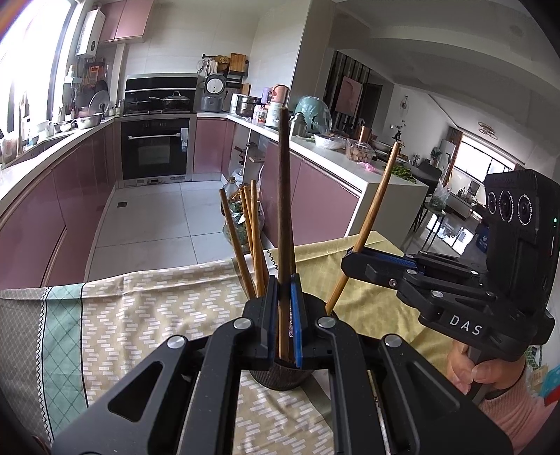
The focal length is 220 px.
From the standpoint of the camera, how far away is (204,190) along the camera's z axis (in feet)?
7.229

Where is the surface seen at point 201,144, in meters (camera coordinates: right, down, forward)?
(-0.873, -0.890, 2.111)

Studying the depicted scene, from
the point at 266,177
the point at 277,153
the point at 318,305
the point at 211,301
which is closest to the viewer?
the point at 318,305

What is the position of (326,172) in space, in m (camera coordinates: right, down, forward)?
(0.192, -0.231, 0.905)

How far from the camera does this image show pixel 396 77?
324.8 cm

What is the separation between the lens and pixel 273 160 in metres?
1.329

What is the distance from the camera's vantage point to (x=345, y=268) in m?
0.144

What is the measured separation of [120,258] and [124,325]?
1.304 meters

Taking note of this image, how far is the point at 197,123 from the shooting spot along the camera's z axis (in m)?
1.957

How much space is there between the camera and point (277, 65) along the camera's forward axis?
167.3cm

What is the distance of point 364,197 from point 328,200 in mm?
203

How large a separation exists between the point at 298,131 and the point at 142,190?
171.8 centimetres

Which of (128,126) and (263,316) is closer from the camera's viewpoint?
(263,316)

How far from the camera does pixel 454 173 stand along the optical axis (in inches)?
191.11

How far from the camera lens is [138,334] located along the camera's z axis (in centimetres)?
21.1

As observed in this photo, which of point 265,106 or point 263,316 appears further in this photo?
point 265,106

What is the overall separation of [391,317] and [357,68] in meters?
4.201

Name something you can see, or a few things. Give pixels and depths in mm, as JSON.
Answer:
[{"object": "patterned cloth", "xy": [147, 315], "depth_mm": 240}]
